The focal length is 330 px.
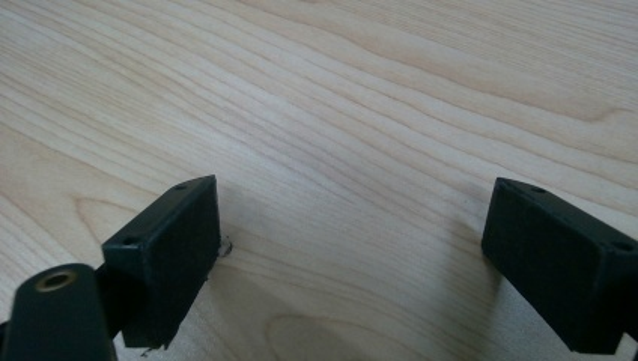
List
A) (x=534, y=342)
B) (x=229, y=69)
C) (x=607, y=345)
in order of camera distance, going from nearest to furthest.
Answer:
(x=607, y=345)
(x=534, y=342)
(x=229, y=69)

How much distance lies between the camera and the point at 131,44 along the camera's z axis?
5.64 inches

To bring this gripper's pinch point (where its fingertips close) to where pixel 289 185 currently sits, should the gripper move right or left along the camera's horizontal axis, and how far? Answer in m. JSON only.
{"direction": "left", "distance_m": 0.019}

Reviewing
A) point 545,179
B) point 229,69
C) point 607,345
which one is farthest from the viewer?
point 229,69

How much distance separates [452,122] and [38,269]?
14.7 cm

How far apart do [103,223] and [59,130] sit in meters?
0.05

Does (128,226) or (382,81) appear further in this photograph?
(382,81)

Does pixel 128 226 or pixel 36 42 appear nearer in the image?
pixel 128 226

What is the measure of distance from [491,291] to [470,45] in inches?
4.05

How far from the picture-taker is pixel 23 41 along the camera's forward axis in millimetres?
144

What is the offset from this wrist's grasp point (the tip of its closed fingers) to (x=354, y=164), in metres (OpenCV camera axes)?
(0.004, -0.012, 0.004)

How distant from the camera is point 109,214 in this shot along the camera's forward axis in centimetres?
10.8

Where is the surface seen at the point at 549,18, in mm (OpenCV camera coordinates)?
(106, -74, 149)

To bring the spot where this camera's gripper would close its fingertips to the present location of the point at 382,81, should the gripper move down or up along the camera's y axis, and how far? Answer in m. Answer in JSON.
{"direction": "up", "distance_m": 0.046}

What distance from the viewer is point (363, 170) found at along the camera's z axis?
0.12m

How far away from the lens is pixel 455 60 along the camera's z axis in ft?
0.45

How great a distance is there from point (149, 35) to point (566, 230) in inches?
6.57

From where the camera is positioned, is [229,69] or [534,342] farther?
[229,69]

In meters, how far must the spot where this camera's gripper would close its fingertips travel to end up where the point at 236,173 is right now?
0.04

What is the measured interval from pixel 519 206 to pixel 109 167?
12.8cm

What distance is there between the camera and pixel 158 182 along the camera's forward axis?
0.371 feet

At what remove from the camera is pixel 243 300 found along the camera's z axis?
0.314 ft

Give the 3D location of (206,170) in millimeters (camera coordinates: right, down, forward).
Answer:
(-39, -3, 115)

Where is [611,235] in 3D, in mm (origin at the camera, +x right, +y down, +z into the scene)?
(55, 10, 61)

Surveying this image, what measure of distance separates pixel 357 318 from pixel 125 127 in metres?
0.11

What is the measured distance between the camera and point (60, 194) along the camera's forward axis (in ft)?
0.36

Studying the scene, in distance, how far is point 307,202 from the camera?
11.0 centimetres
